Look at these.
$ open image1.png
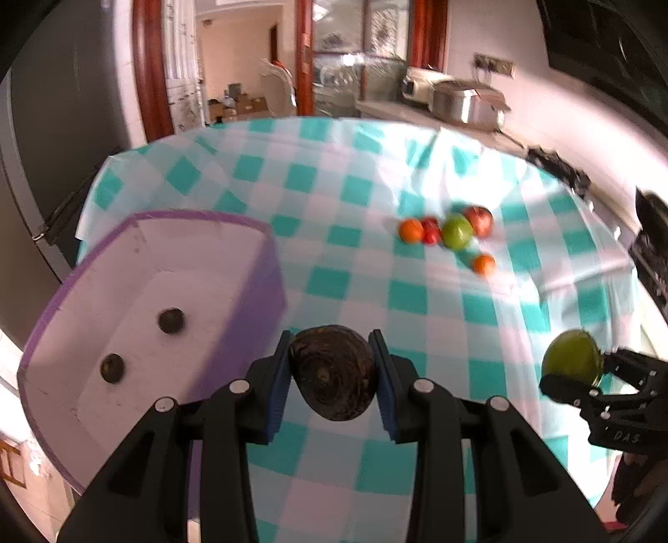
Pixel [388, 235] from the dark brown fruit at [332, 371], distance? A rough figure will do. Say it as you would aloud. thirty-nine centimetres
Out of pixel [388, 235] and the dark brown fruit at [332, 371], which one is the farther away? pixel [388, 235]
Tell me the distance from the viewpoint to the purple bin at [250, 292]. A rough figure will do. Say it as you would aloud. twenty-one centimetres
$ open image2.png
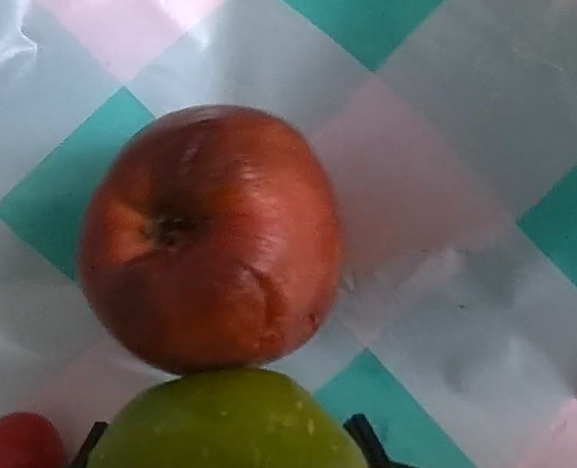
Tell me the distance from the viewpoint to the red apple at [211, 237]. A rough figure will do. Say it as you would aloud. eight centimetres
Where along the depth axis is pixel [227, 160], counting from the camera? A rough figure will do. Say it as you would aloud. nine centimetres
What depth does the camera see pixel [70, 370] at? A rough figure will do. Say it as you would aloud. twelve centimetres
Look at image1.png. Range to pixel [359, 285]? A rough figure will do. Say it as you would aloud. thirty-seven centimetres
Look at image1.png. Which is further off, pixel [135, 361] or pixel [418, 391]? pixel [135, 361]
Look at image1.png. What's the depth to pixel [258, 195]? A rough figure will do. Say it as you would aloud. forty-eight centimetres
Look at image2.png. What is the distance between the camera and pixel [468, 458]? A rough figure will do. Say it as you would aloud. ten centimetres
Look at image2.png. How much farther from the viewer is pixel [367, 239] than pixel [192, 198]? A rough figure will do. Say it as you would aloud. four centimetres
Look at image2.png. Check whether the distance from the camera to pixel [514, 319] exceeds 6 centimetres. yes
